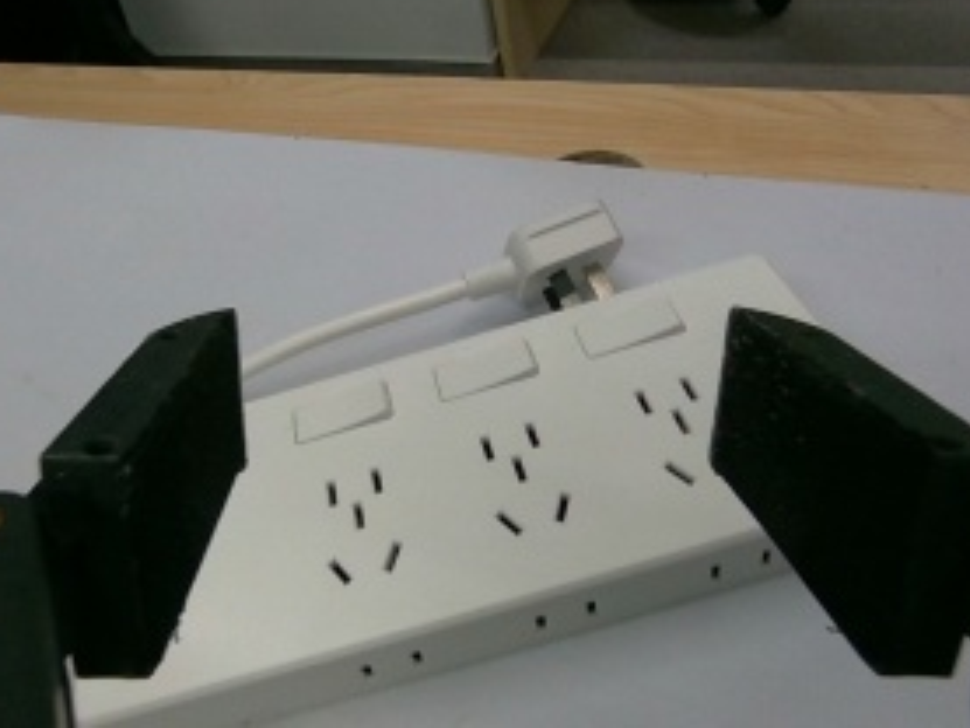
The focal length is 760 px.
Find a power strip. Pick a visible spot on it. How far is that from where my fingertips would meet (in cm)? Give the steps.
Where the fingertips would meet: pixel (472, 351), depth ≈ 11.2 cm
Power strip: pixel (481, 505), depth ≈ 19.4 cm
Ahead = object depth - fingertip depth = 19.4 - 11.2 = 8.2 cm
Right of the fingertips ≈ 0.9 cm
Down from the fingertips ≈ 4.4 cm
Distance = sqrt(ahead^2 + right^2 + down^2) = sqrt(8.2^2 + 0.9^2 + 4.4^2) = 9.3 cm
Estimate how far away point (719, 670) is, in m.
0.178
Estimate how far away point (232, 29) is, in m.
1.647
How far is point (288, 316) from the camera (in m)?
0.300
